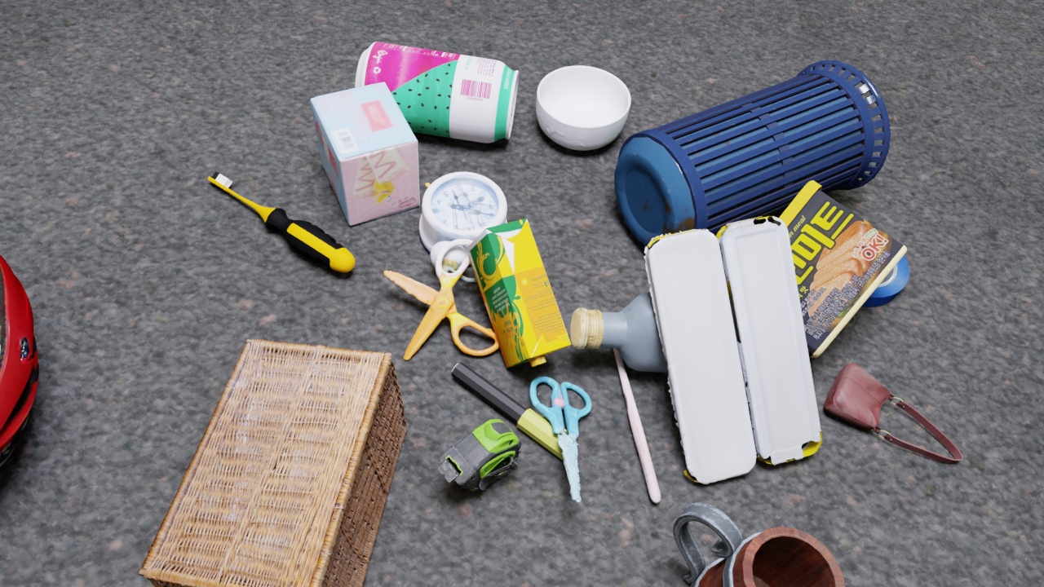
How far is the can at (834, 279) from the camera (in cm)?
68.7
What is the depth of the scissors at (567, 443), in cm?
61.1
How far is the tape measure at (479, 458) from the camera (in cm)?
58.5
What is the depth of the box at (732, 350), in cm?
62.1
